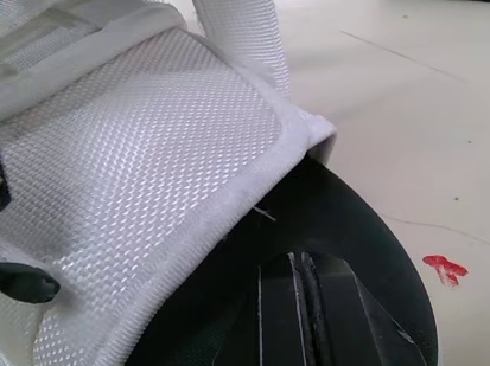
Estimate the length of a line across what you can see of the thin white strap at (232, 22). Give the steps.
True span ≈ 2.3 cm
Opposite edges: (202, 29), (276, 14)
Span in pixels = √((276 - 202)² + (29 - 14)²) = 76 px
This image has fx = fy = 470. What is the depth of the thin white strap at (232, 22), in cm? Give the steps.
Distance = focal length × true span / span in pixels = 470 × 2.3 / 76 = 14.2 cm
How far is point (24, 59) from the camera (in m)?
0.126
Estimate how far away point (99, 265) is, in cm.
8.4
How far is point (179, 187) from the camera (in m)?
0.098
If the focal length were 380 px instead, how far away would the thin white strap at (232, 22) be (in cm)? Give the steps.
Distance = focal length × true span / span in pixels = 380 × 2.3 / 76 = 11.5 cm
